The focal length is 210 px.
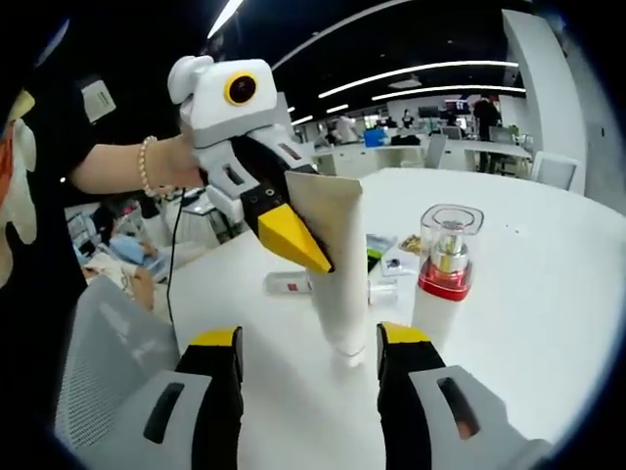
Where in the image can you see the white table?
(548,295)

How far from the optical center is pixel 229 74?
10.3cm

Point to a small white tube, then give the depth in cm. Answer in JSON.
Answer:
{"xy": [290, 283], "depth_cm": 33.0}

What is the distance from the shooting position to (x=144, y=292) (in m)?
0.63

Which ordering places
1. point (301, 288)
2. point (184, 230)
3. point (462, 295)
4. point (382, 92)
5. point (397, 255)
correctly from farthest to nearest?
point (382, 92), point (184, 230), point (397, 255), point (301, 288), point (462, 295)

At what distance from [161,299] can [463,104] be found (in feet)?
18.57

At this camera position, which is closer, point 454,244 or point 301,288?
point 454,244

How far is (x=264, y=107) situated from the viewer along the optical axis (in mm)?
143

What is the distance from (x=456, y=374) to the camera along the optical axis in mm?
49

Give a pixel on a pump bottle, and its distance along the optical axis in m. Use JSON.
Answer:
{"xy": [445, 273], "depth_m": 0.107}

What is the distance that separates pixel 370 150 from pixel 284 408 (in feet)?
9.06

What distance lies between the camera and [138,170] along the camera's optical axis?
0.17 metres

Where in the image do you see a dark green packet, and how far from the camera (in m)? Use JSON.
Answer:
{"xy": [379, 255], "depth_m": 0.372}

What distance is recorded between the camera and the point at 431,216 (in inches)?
4.41

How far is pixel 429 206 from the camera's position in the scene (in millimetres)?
511

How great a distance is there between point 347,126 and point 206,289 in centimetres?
451.9

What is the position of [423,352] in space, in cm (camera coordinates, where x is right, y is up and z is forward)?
(4.9, -5.0, 6.9)

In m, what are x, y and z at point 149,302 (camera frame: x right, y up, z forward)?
(-0.645, -0.263, 0.616)

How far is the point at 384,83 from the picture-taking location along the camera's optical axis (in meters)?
4.13

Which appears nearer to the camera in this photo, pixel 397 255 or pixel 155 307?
pixel 397 255

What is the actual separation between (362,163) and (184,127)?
2793mm

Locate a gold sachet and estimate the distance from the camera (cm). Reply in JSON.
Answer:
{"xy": [411, 243], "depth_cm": 37.7}
